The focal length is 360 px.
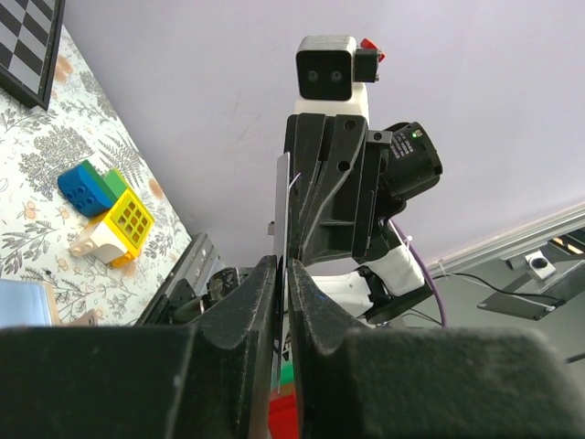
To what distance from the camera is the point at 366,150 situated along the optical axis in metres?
0.271

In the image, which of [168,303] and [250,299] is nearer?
[250,299]

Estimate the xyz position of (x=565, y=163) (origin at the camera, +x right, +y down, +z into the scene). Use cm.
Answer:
(55.9, -11.8, 70.7)

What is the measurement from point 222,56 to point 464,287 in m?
0.767

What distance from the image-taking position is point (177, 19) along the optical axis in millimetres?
633

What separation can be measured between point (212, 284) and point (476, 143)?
1.878 ft

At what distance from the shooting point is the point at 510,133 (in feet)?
2.255

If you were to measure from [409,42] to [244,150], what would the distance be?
363 millimetres

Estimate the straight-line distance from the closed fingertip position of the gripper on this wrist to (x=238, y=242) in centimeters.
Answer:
66.7

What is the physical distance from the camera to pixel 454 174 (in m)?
0.724

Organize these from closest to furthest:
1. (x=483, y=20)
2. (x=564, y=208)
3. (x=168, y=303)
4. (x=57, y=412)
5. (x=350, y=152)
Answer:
1. (x=57, y=412)
2. (x=350, y=152)
3. (x=168, y=303)
4. (x=483, y=20)
5. (x=564, y=208)

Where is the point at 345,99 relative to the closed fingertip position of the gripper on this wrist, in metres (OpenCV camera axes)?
(0.048, -0.112, 0.124)

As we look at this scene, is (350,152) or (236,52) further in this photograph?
(236,52)

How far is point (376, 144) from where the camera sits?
0.267 m

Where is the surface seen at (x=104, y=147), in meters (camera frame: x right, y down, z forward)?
(-0.286, -0.118, 0.561)

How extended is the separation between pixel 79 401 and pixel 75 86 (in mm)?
652

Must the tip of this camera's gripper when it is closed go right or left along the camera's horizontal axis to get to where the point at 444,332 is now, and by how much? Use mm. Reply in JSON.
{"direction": "right", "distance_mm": 17}

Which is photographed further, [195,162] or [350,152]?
[195,162]

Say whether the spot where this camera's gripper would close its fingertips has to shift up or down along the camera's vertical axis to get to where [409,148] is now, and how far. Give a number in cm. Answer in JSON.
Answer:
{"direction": "up", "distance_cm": 8.4}

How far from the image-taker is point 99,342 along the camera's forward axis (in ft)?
0.109

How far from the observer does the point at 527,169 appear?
0.715 m

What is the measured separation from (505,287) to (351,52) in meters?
0.767

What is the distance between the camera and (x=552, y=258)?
787 millimetres

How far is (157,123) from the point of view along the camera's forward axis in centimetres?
69.5

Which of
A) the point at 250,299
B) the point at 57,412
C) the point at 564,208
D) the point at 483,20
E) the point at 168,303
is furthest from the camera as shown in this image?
the point at 564,208

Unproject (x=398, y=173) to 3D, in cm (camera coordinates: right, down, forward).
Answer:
(10.3, -4.5, 32.6)

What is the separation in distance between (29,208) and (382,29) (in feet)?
1.984
